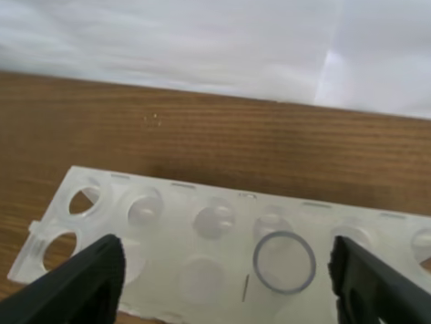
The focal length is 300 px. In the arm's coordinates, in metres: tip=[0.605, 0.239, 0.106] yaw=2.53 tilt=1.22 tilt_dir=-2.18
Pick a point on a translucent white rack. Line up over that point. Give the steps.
Translucent white rack: at (208, 242)
Where the gripper would land: (233, 274)
Offset right in the image ~ -0.011 m
Offset up in the image ~ 0.013 m
Image right, in the arm's axes = (cos(yaw), sin(yaw)) = (cos(2.53), sin(2.53)) = (-0.819, 0.574)
Image up, in the arm's axes = (-sin(yaw), cos(yaw)) = (-0.574, -0.819)
Move = offset right * image right + offset up * image up = -0.011 * (-0.819, 0.574) + 0.013 * (-0.574, -0.819) = (0.002, -0.017) m
Target = tip + move = (0.605, 0.239) + (0.002, -0.017) = (0.607, 0.222) m
Length of the move = sqrt(0.002**2 + (-0.017)**2) = 0.017 m
Lined up to begin with (within 0.02 m)? 0.017 < 0.02, so yes
